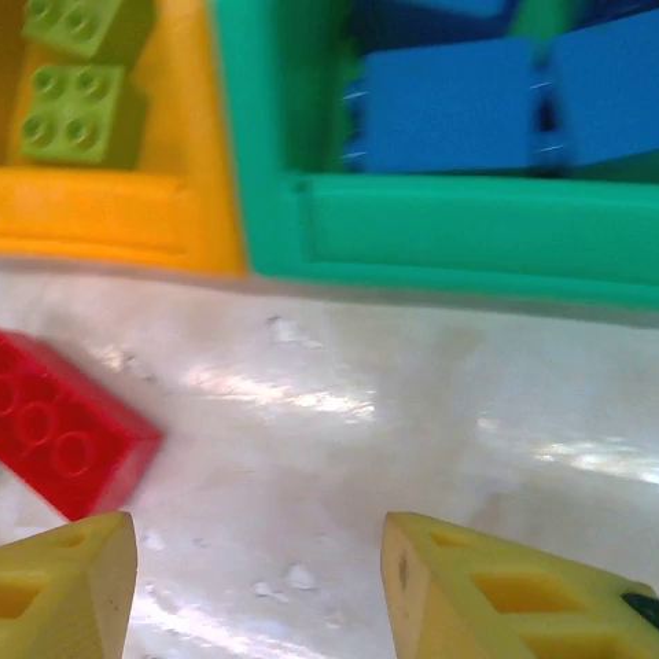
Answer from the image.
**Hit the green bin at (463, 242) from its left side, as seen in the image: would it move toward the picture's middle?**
no

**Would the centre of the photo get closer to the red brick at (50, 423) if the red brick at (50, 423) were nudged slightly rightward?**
yes

